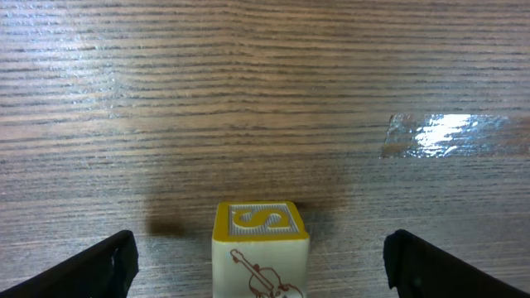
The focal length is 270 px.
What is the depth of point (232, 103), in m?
0.099
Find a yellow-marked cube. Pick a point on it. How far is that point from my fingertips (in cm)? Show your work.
Where the fingertips would meet: at (262, 244), depth ≈ 9.5 cm
Yellow-marked cube: at (260, 239), depth ≈ 8.0 cm
Ahead = object depth - fingertip depth = 8.0 - 9.5 = -1.5 cm
Right of the fingertips ≈ 0.0 cm
Down from the fingertips ≈ -0.7 cm
Distance = √(ahead² + right² + down²) = √((-1.5)² + 0.0² + (-0.7)²) = 1.7 cm
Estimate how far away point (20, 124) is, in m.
0.094
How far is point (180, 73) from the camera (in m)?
0.096
